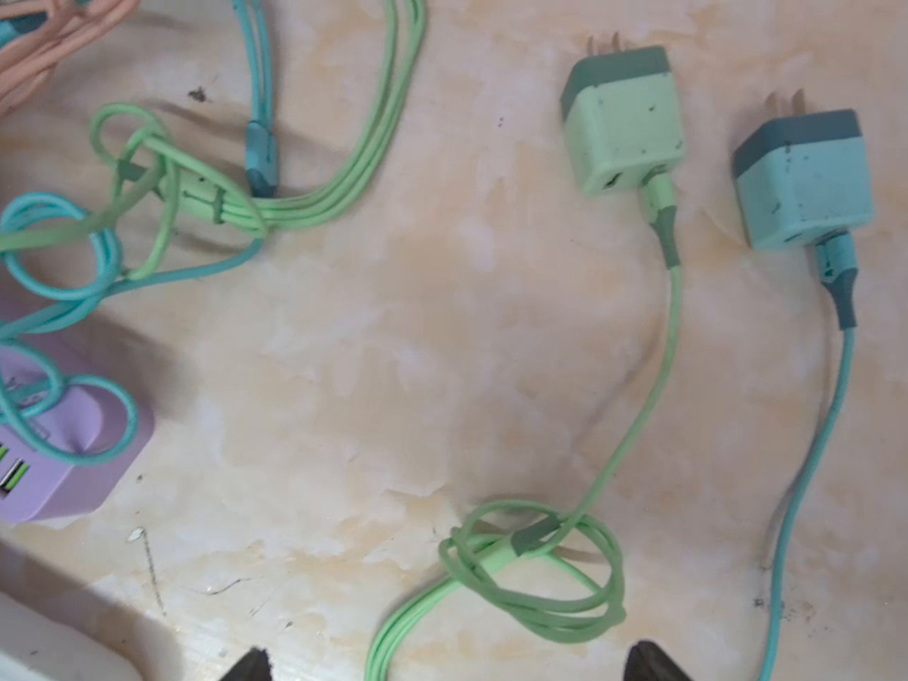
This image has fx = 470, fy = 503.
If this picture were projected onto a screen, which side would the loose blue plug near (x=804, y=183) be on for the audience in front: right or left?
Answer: right
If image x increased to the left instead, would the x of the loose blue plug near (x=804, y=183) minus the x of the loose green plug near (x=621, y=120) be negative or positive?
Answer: negative
